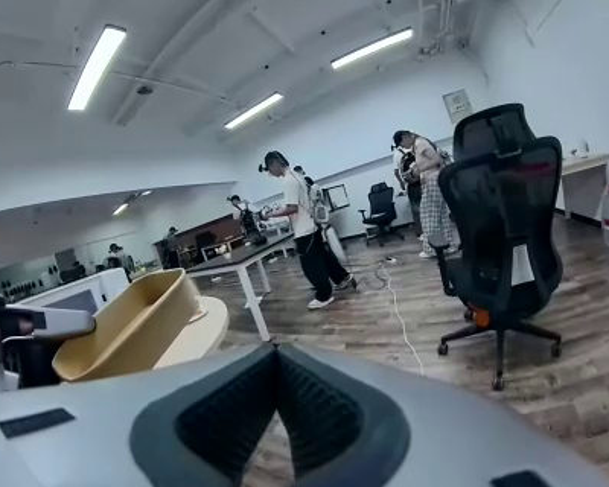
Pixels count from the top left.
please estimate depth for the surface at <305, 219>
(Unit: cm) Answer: 211.5 centimeters
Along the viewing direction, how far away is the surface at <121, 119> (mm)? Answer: 2761 millimeters
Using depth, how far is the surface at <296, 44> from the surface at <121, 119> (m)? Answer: 3.073 meters
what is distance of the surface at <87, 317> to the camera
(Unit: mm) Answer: 183 millimeters
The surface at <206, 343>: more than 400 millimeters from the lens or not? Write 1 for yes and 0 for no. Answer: 1
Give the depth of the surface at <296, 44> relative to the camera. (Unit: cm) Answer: 278.6 centimeters
